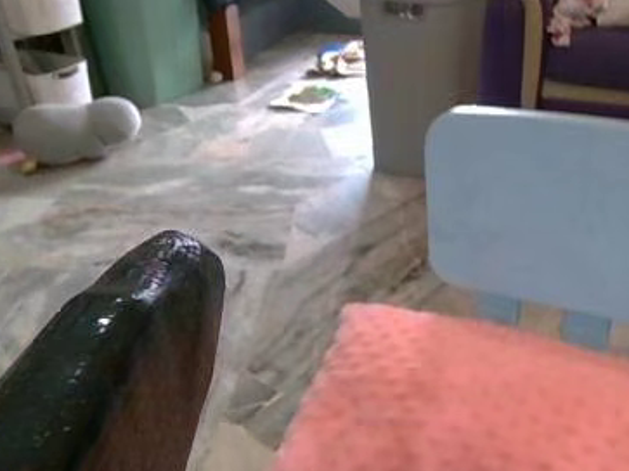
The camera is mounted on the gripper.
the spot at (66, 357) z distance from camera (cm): 7.1
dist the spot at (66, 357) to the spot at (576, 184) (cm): 62.5
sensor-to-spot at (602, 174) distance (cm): 62.1
